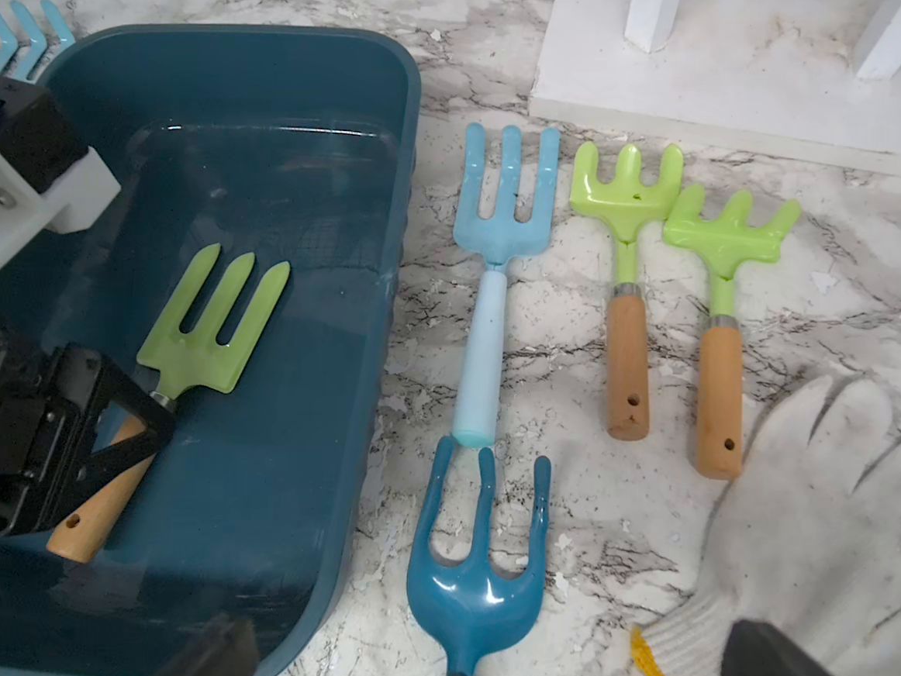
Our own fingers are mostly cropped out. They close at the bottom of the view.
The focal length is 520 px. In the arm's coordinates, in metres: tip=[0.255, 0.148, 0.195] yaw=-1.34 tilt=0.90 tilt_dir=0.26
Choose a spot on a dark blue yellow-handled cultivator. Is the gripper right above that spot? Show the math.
Dark blue yellow-handled cultivator: pixel (472, 591)
Going straight down, the gripper lands at: (489, 637)
Offset right in the image ~ -0.008 m
Offset up in the image ~ 0.019 m
Image right, in the arm's axes = (cos(yaw), sin(yaw)) = (cos(-1.34), sin(-1.34)) = (0.229, -0.973)
Image up, in the arm's axes = (-sin(yaw), cos(yaw)) = (0.973, 0.229)
Move = offset right * image right + offset up * image up = -0.008 * (0.229, -0.973) + 0.019 * (0.973, 0.229) = (0.017, 0.012) m
Target = tip + move = (0.255, 0.148) + (0.017, 0.012) = (0.272, 0.160) m
Distance to move = sqrt(0.017**2 + 0.012**2) = 0.021 m
Lined up (within 0.02 m)? 0.021 >= 0.02, so no
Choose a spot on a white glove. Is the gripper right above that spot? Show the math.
White glove: pixel (856, 529)
Going straight down, the gripper lands at: (489, 637)
Offset right in the image ~ 0.188 m
Offset up in the image ~ 0.047 m
Image right, in the arm's axes = (cos(yaw), sin(yaw)) = (cos(-1.34), sin(-1.34)) = (0.229, -0.973)
Image up, in the arm's axes = (-sin(yaw), cos(yaw)) = (0.973, 0.229)
Move = offset right * image right + offset up * image up = 0.188 * (0.229, -0.973) + 0.047 * (0.973, 0.229) = (0.089, -0.172) m
Target = tip + move = (0.255, 0.148) + (0.089, -0.172) = (0.344, -0.024) m
Distance to move = sqrt(0.089**2 + (-0.172)**2) = 0.194 m
Lined up (within 0.02 m)? 0.194 >= 0.02, so no
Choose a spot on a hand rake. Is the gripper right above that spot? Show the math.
Hand rake: pixel (216, 320)
Going straight down, the gripper lands at: (489, 637)
Offset right in the image ~ -0.171 m
Offset up in the image ~ 0.167 m
Image right, in the arm's axes = (cos(yaw), sin(yaw)) = (cos(-1.34), sin(-1.34)) = (0.229, -0.973)
Image up, in the arm's axes = (-sin(yaw), cos(yaw)) = (0.973, 0.229)
Move = offset right * image right + offset up * image up = -0.171 * (0.229, -0.973) + 0.167 * (0.973, 0.229) = (0.123, 0.205) m
Target = tip + move = (0.255, 0.148) + (0.123, 0.205) = (0.378, 0.353) m
Distance to move = sqrt(0.123**2 + 0.205**2) = 0.239 m
Lined up (within 0.02 m)? 0.239 >= 0.02, so no
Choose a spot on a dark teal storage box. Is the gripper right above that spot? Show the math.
Dark teal storage box: pixel (251, 463)
Going straight down, the gripper lands at: (489, 637)
Offset right in the image ~ -0.135 m
Offset up in the image ~ 0.082 m
Image right, in the arm's axes = (cos(yaw), sin(yaw)) = (cos(-1.34), sin(-1.34)) = (0.229, -0.973)
Image up, in the arm's axes = (-sin(yaw), cos(yaw)) = (0.973, 0.229)
Move = offset right * image right + offset up * image up = -0.135 * (0.229, -0.973) + 0.082 * (0.973, 0.229) = (0.049, 0.150) m
Target = tip + move = (0.255, 0.148) + (0.049, 0.150) = (0.304, 0.298) m
Distance to move = sqrt(0.049**2 + 0.150**2) = 0.158 m
Lined up (within 0.02 m)? 0.158 >= 0.02, so no
